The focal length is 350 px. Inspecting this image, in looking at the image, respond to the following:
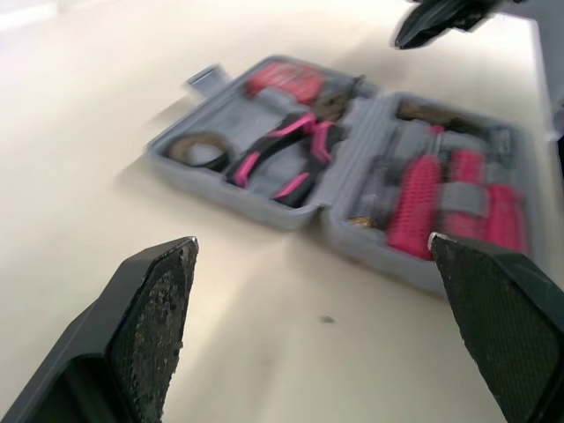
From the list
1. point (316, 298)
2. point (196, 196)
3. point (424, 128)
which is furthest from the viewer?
point (424, 128)

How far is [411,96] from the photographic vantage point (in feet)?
1.012

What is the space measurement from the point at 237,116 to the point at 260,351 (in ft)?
0.569

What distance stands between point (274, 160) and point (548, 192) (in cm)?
20.9

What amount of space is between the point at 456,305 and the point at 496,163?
213mm

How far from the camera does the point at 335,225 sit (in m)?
0.188

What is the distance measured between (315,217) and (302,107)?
11.3cm

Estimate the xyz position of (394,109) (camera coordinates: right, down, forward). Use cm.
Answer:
(9.2, -8.7, 29.4)

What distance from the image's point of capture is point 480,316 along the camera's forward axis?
0.078 meters

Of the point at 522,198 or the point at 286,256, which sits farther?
the point at 522,198

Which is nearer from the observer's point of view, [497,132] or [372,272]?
[372,272]

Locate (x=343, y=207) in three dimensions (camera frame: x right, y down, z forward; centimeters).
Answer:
(3.3, -0.2, 19.9)

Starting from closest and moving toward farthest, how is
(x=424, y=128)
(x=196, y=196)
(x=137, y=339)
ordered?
1. (x=137, y=339)
2. (x=196, y=196)
3. (x=424, y=128)

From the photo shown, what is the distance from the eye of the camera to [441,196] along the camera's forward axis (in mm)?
222

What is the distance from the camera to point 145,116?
273 mm

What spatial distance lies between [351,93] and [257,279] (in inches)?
8.08

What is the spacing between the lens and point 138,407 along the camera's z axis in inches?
2.42

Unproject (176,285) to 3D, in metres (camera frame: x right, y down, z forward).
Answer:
(-0.027, 0.018, 0.085)

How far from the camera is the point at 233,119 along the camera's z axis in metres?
0.259

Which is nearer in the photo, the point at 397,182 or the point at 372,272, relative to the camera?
the point at 372,272

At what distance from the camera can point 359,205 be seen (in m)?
0.208

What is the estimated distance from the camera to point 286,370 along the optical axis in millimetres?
150
